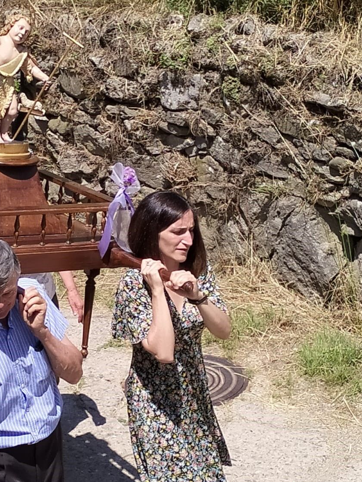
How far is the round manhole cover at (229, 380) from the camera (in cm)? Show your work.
Opposite edges: (218, 356), (218, 405)
Actual size ≈ 33.5 cm
Size in pixels = 405 - 356 = 49 px
Focal length ≈ 820 px
Depth = focal length × actual size / size in pixels = 820 × 33.5 / 49 = 560.6 cm
